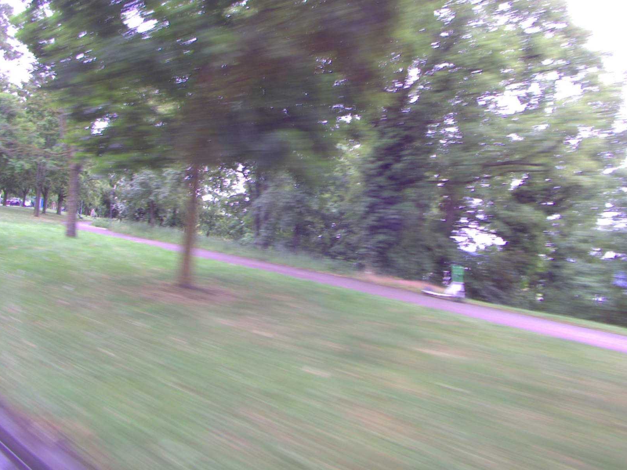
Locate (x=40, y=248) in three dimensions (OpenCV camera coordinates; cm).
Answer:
(-741, 37, 1070)

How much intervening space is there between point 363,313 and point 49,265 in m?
6.67

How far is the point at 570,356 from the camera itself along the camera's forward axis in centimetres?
556

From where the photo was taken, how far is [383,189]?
14.5 meters

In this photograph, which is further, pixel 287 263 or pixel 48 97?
pixel 287 263

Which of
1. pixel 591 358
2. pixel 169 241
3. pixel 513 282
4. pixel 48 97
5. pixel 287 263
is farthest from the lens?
pixel 169 241

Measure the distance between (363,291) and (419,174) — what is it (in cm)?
522

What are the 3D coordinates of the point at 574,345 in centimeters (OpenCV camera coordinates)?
(472, 191, 682)

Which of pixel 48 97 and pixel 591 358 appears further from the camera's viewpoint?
pixel 591 358

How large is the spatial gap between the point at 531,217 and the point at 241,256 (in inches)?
550

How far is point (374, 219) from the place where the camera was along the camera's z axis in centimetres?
1443

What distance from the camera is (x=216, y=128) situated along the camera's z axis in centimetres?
499

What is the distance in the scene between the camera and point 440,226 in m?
19.2

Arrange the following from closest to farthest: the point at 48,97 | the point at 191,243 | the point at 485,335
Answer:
the point at 48,97 < the point at 485,335 < the point at 191,243

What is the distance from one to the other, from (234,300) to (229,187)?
22683mm

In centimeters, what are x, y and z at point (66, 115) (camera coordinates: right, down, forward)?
(-373, -173, 598)

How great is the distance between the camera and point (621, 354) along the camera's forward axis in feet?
21.7

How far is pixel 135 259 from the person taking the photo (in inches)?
427

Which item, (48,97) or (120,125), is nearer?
(48,97)

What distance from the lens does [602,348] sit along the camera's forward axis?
6844 mm

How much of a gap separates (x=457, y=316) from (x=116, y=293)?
666cm

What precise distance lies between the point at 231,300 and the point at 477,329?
445 cm

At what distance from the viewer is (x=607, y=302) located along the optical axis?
1295 centimetres
